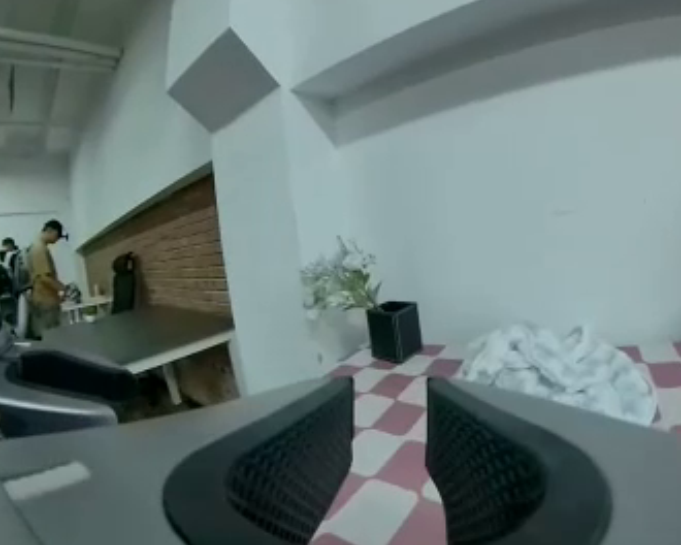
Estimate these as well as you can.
- how about pixel (174, 149), is it farther than 2400 mm from the camera
(A) Yes
(B) No
- B
- How far is pixel (393, 436) from me, looking through this camera?
(A) 441 mm
(B) 266 mm
- A
- When you look at this photo, can you tell me which of the two, pixel (552, 283) or pixel (477, 265), is positioned farther away from the camera that took it?
(A) pixel (552, 283)
(B) pixel (477, 265)
- B
- Report the point-to-point distance between pixel (393, 436) and pixel (331, 463).
(A) 276 mm
(B) 401 mm
- B
